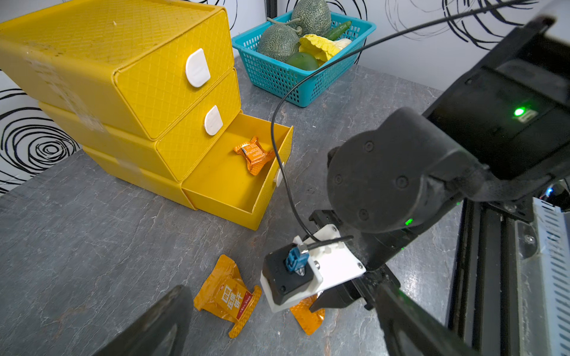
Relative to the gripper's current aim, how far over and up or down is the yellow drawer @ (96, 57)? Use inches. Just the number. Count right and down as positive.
-7.0, -3.9
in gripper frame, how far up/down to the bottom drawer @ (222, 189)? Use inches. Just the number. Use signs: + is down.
3.7
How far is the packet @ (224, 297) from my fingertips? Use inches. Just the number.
7.9
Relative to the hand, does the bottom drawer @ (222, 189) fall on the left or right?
left
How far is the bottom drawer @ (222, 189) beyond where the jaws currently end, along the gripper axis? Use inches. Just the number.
10.1
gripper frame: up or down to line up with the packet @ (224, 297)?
down
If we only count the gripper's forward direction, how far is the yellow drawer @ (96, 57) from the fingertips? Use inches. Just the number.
6.1
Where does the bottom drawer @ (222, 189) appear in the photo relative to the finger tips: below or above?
above
